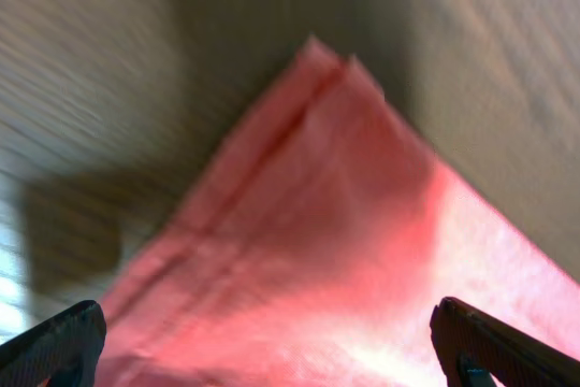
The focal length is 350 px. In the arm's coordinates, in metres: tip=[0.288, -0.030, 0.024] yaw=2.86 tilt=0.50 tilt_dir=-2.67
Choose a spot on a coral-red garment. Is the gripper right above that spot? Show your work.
Coral-red garment: pixel (329, 230)
Going straight down, the gripper lands at: (230, 274)
Offset right in the picture ≈ 0.041 m
Offset up in the picture ≈ 0.013 m
Picture right, in the arm's axes = (cos(yaw), sin(yaw)) = (cos(2.86), sin(2.86)) = (-0.961, 0.278)
Picture up, in the arm's axes = (-sin(yaw), cos(yaw)) = (-0.278, -0.961)
Move = offset right × picture right + offset up × picture up = 0.041 × (-0.961, 0.278) + 0.013 × (-0.278, -0.961) = (-0.043, -0.001) m
New position = tip + move = (0.288, -0.030) + (-0.043, -0.001) = (0.245, -0.031) m
Length of the move = √((-0.043)² + (-0.001)²) = 0.043 m
Lined up (within 0.02 m)? 0.043 ≥ 0.02, so no
